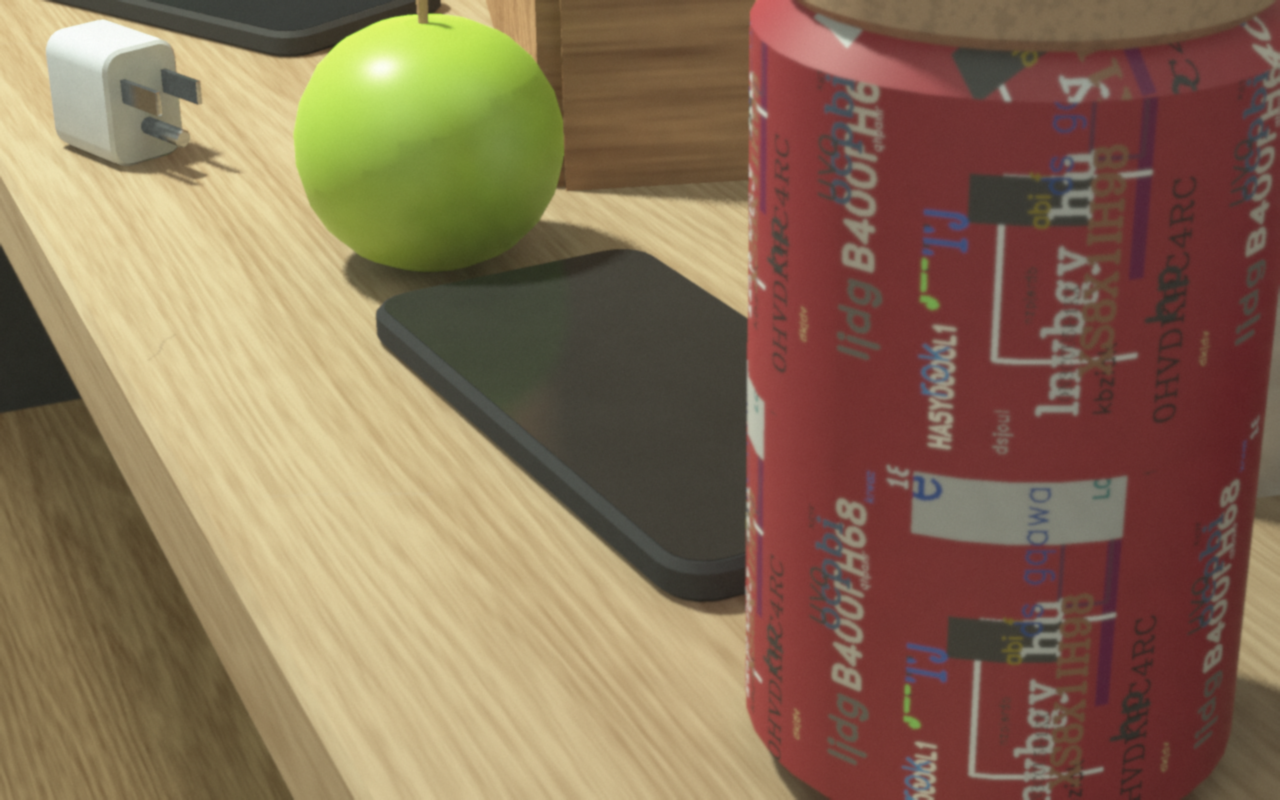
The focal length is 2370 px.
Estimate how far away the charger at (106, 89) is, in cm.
63.1
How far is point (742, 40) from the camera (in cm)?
60.2
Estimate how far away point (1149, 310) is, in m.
0.313
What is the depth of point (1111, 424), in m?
0.318
